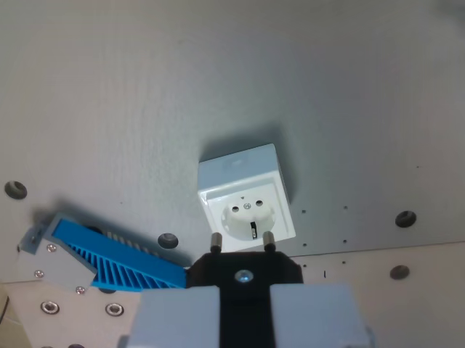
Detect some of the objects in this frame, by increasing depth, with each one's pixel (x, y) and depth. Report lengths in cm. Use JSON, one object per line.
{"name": "white power socket", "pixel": [242, 195], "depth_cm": 31.4}
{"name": "blue plastic ribbed part", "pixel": [119, 266], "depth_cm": 36.2}

